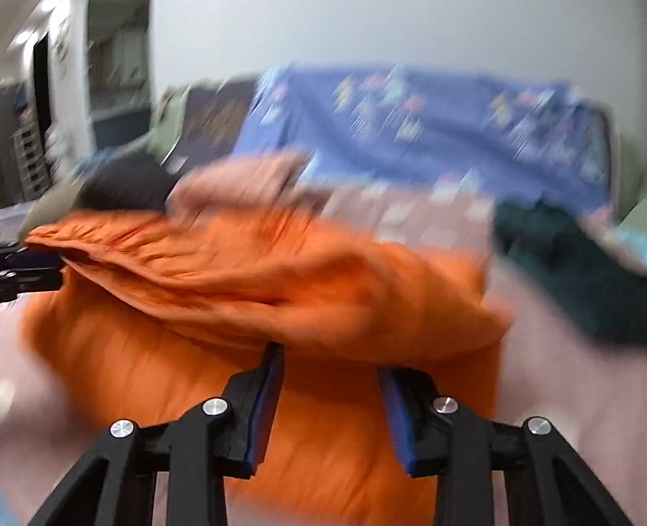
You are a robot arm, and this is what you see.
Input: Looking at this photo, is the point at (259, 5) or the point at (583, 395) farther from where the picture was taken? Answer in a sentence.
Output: The point at (259, 5) is farther.
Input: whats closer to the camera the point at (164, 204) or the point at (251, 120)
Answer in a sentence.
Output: The closer one is the point at (164, 204).
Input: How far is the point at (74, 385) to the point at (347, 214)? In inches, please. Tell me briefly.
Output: roughly 26.5 in
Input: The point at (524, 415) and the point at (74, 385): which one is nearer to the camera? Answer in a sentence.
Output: The nearer one is the point at (74, 385).
